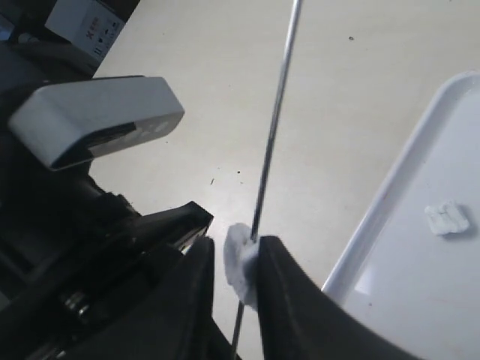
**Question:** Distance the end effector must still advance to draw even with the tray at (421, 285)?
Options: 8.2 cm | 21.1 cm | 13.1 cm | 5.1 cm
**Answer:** 13.1 cm

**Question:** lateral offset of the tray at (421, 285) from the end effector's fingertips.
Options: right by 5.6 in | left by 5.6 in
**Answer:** right by 5.6 in

